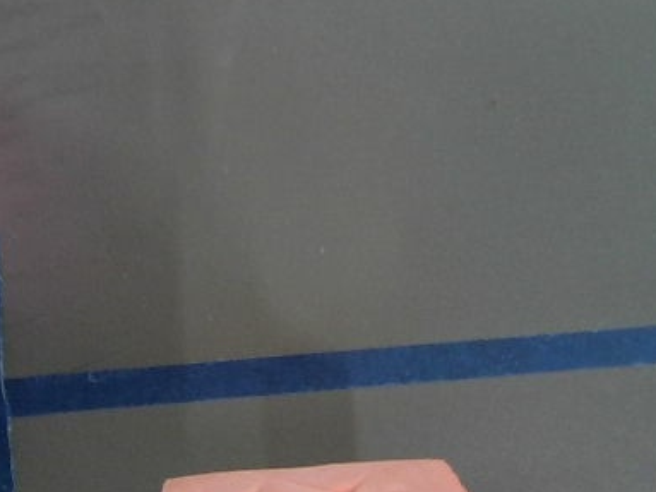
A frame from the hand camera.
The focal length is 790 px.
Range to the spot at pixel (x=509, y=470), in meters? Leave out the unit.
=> 0.212
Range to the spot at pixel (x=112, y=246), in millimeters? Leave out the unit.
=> 196
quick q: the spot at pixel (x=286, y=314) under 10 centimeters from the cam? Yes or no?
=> no
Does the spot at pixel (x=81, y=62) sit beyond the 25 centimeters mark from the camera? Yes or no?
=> no
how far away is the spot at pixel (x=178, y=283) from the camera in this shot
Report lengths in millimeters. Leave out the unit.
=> 199
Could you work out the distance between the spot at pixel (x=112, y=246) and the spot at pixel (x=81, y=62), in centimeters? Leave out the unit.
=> 4.7
